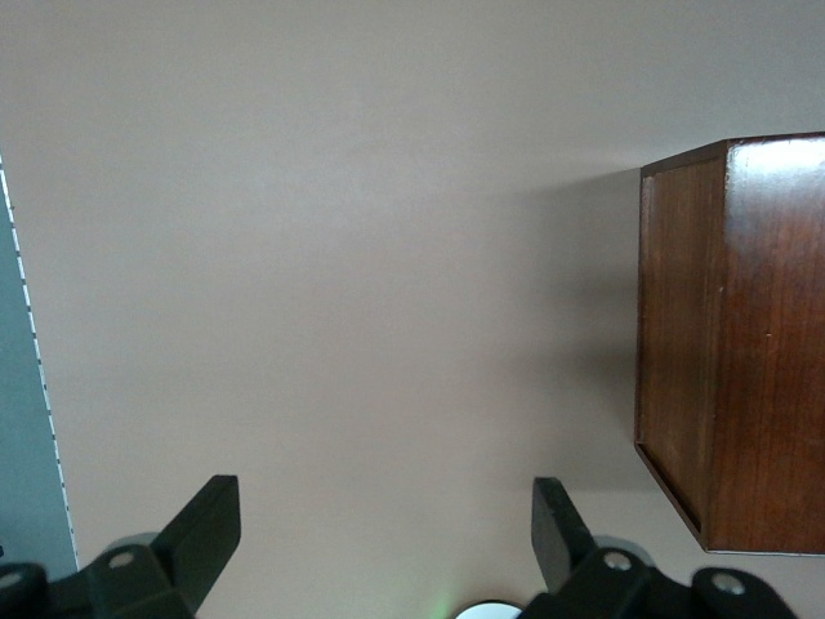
Which way should the end effector shift to line up with the wooden box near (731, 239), left or right? Answer in a sentence.
To reach the wooden box, the hand has to go right.
What is the remaining forward travel for the fingers to reach the wooden box? Answer in a sentence.
In the gripper's forward direction, the gap from the tips to the wooden box measures 0.227 m.
vertical distance from gripper axis to the wooden box (end-effector frame)? Answer in a sentence.
Measured in the wrist cam image, the wooden box's vertical distance from the end effector's aim line is 0.101 m up.
